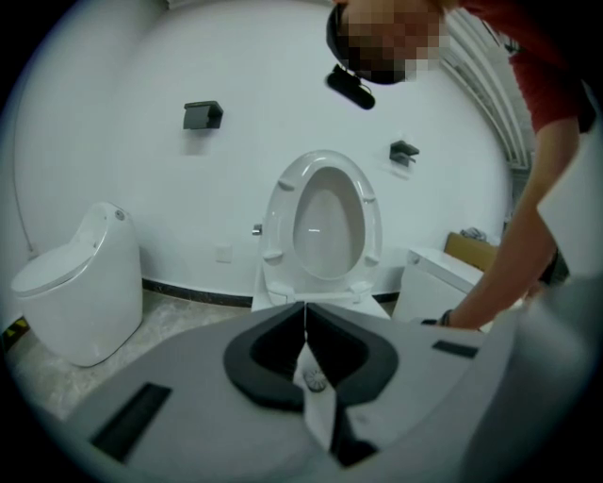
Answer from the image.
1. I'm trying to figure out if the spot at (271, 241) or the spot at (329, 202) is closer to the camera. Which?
The spot at (271, 241).
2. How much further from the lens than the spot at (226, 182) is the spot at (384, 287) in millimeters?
327 mm.
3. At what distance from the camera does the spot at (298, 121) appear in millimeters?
588 mm.
